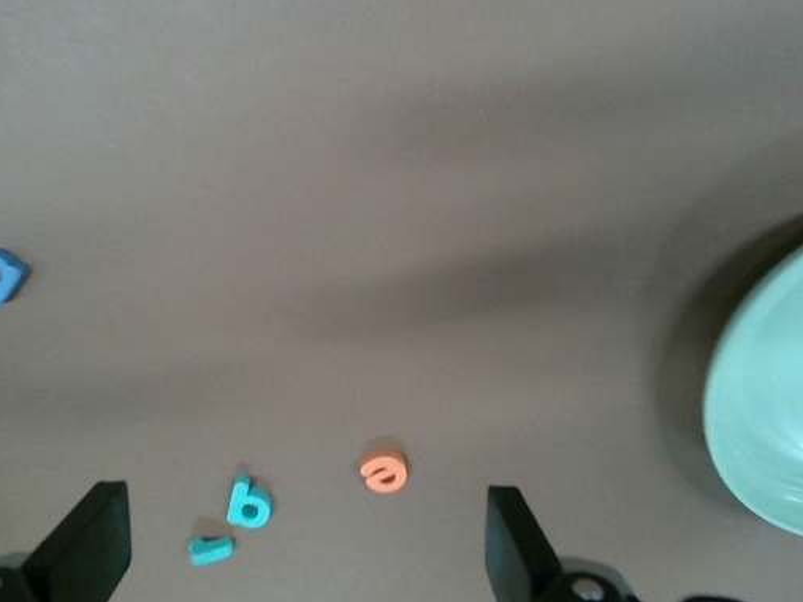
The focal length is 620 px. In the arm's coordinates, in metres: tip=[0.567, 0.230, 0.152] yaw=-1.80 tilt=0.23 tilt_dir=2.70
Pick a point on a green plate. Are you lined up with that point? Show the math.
Green plate: pixel (794, 387)
Where the gripper would land: (344, 286)
Gap right in the image ≈ 0.242 m
Gap up in the image ≈ -0.055 m
Image right, in the arm's axes = (cos(yaw), sin(yaw)) = (cos(-1.80), sin(-1.80)) = (-0.227, -0.974)
Image up, in the arm's axes = (-sin(yaw), cos(yaw)) = (0.974, -0.227)
Move = gap right × image right + gap up × image up = 0.242 × (-0.227, -0.974) + (-0.055) × (0.974, -0.227) = (-0.109, -0.223) m
Target = tip + move = (0.567, 0.230) + (-0.109, -0.223) = (0.458, 0.007) m
Distance to move = √((-0.109)² + (-0.223)²) = 0.248 m
Lined up (within 0.02 m)? 0.248 ≥ 0.02, so no
